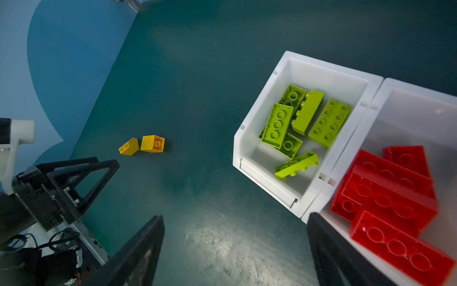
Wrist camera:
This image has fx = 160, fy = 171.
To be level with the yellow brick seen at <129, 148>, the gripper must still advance 28.1 centimetres.
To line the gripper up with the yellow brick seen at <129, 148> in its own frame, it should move 24.6 centimetres to the left and 12.7 centimetres down.
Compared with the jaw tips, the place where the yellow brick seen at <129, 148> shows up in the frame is higher.
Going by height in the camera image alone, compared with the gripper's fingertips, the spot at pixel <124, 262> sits lower.
